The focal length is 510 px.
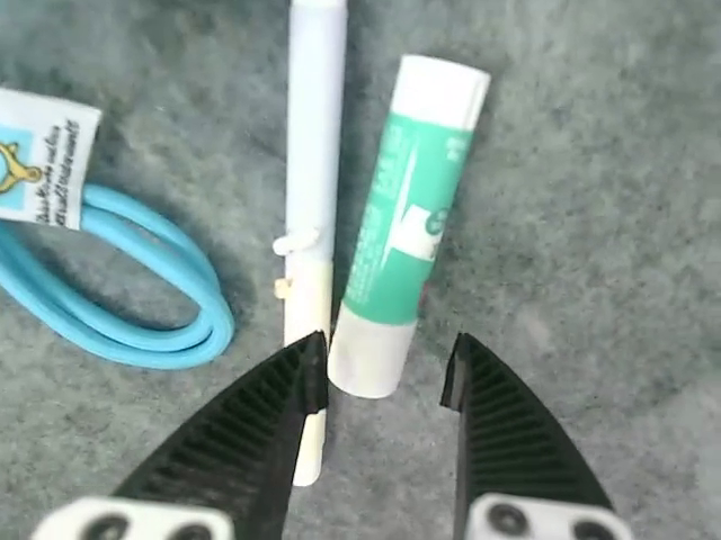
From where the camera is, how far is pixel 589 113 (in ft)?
0.413

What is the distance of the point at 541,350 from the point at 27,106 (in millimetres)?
145

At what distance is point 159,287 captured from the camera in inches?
5.51

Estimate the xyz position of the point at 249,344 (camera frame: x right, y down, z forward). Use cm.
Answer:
(-3.5, 2.2, 14.7)

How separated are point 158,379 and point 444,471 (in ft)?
0.306

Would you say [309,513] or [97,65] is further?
[309,513]

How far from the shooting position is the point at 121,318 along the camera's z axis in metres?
0.140

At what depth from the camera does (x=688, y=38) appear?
0.121 metres

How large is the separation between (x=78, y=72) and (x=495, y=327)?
0.411 ft

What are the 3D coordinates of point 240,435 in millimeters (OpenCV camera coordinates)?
(-24, 31, 94)

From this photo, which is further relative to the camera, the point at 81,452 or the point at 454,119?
the point at 81,452

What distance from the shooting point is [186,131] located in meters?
0.125

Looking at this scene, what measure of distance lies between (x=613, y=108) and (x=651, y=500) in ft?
0.424

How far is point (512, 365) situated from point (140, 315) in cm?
10.8

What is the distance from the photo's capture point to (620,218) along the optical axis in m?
0.136

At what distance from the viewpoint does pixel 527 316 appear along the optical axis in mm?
145

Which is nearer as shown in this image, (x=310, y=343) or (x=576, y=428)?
(x=310, y=343)

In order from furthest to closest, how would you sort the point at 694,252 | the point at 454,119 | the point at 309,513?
the point at 309,513 → the point at 694,252 → the point at 454,119

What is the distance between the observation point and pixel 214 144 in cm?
12.7

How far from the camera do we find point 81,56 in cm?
11.9

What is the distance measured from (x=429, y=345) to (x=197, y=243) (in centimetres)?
7.1

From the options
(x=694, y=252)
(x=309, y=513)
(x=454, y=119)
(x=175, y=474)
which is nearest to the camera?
(x=175, y=474)

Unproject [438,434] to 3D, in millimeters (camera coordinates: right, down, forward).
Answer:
(21, 51, 159)
